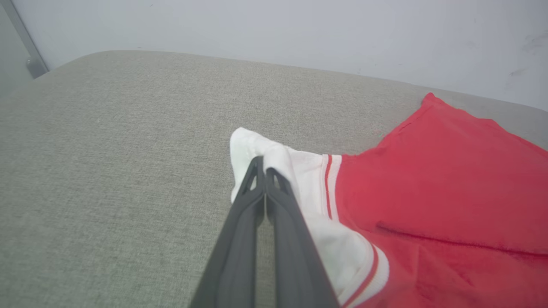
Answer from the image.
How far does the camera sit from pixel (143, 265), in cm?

Roughly 13.7 cm from the viewpoint.

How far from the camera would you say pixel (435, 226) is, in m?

It's roughly 0.183 m from the lens.

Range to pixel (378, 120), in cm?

Pixel (378, 120) sits about 28.1 cm away.

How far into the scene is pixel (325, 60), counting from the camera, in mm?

I'd say 598 mm.

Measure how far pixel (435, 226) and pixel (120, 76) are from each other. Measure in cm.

Around 43.8 cm.

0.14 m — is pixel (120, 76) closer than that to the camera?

no

